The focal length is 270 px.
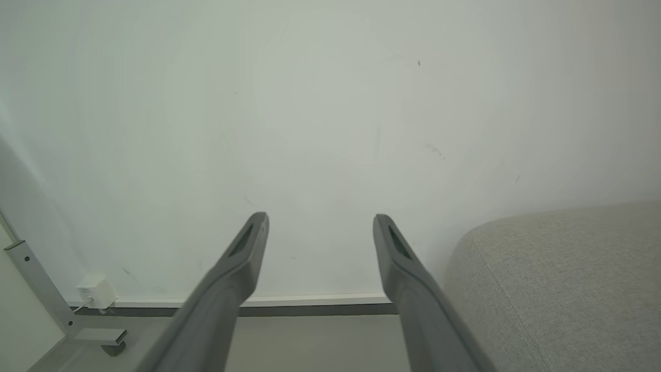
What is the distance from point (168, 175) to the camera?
0.642 meters

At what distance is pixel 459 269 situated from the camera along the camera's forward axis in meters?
0.424

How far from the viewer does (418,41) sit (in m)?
0.482

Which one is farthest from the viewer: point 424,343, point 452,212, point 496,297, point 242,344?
point 242,344

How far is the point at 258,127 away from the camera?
0.573 metres

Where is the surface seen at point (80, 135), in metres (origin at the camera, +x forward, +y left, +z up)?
(0.636, 0.627, 0.129)

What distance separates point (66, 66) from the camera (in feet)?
1.905

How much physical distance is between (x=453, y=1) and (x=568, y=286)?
454 millimetres

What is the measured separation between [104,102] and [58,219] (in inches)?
17.76

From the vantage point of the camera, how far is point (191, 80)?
556 mm

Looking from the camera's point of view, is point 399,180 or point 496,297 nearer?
point 496,297

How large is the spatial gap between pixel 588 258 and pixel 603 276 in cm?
3.4

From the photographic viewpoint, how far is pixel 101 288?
30.90 inches

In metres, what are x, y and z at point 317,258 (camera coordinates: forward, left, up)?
(0.676, 0.036, -0.188)

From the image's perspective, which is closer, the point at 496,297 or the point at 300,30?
the point at 496,297

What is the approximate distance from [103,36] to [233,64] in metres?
0.297

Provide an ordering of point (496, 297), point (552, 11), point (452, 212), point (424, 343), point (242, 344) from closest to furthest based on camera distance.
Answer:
point (424, 343)
point (496, 297)
point (552, 11)
point (452, 212)
point (242, 344)

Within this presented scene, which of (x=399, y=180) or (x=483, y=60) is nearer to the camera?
(x=483, y=60)

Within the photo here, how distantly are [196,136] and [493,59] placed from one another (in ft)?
2.001

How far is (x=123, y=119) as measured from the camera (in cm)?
60.7

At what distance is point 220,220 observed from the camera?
67.1 centimetres

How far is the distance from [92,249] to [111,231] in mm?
125

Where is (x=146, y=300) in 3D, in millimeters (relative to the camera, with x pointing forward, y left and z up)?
(814, 603, -374)
